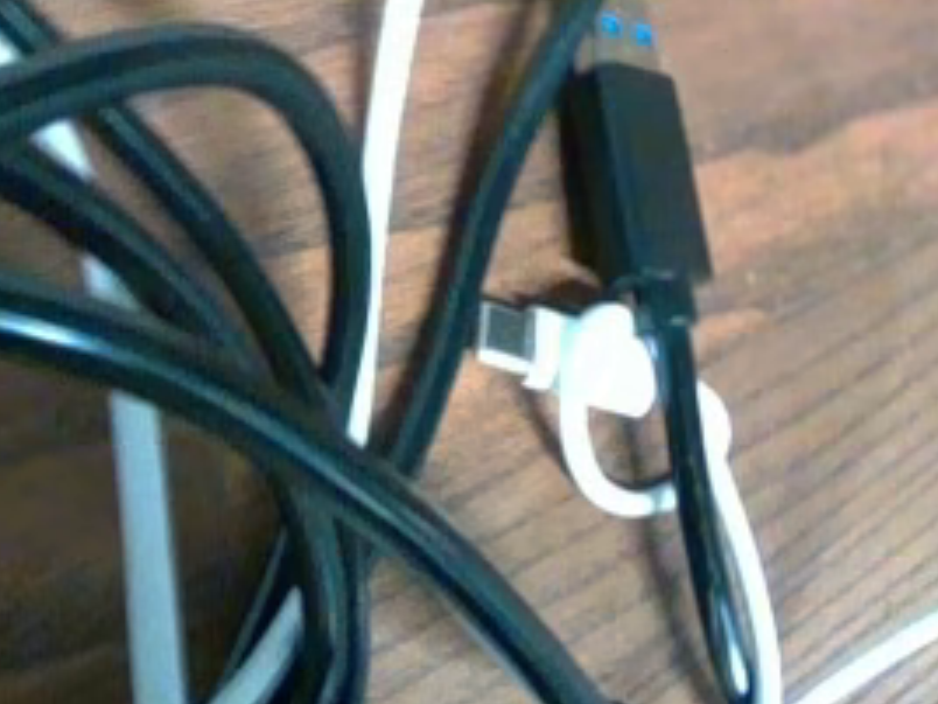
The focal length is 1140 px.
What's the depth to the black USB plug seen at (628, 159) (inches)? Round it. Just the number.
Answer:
5
